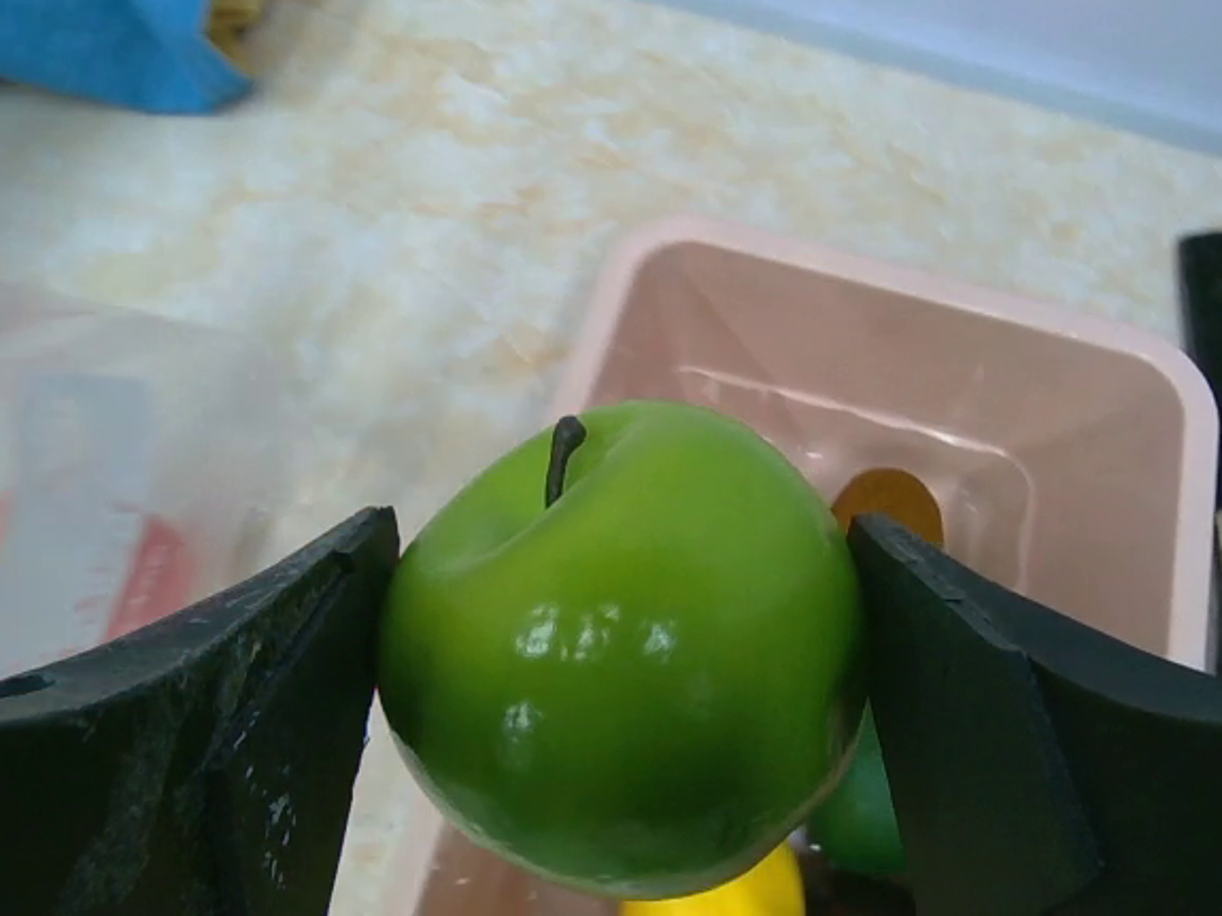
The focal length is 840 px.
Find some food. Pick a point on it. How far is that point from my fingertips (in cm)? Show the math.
Where the fingertips would meet: at (631, 525), depth ≈ 14.9 cm
Food: at (621, 683), depth ≈ 10.0 cm
Ahead = object depth - fingertip depth = 10.0 - 14.9 = -4.9 cm
Right of the fingertips ≈ 0.0 cm
Down from the fingertips ≈ 1.2 cm
Straight-line distance = √(ahead² + right² + down²) = √((-4.9)² + 0.0² + 1.2²) = 5.0 cm
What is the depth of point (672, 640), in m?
0.101
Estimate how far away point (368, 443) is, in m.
0.422
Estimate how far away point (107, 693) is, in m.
0.071
